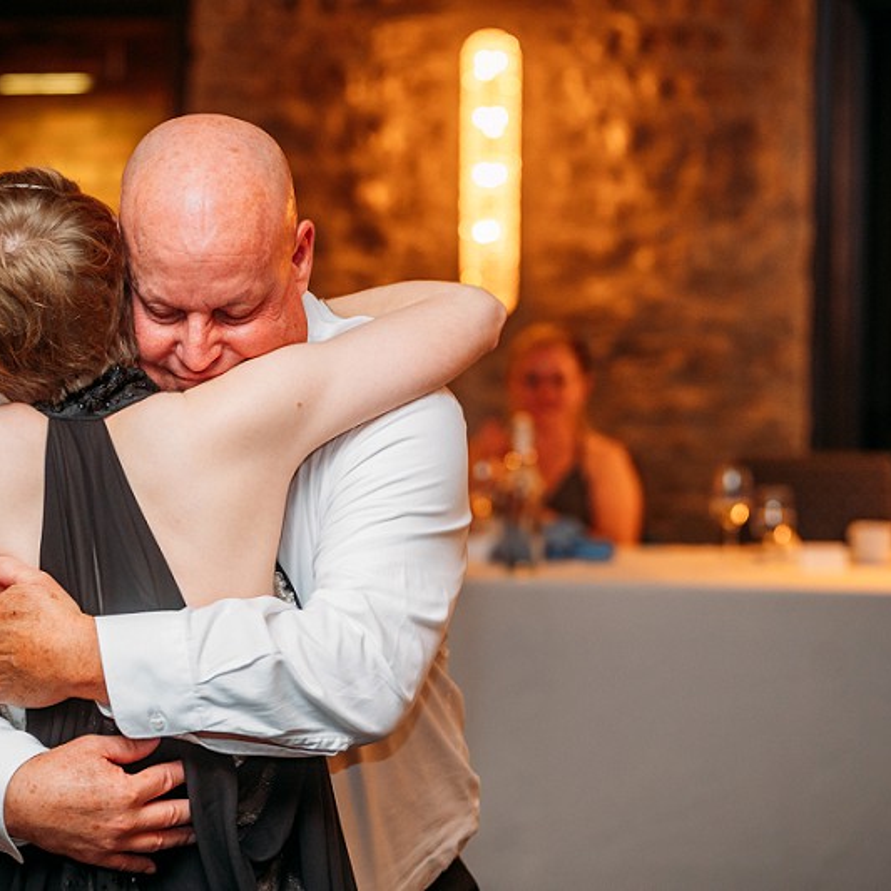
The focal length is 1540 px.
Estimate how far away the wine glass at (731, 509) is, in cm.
402.3
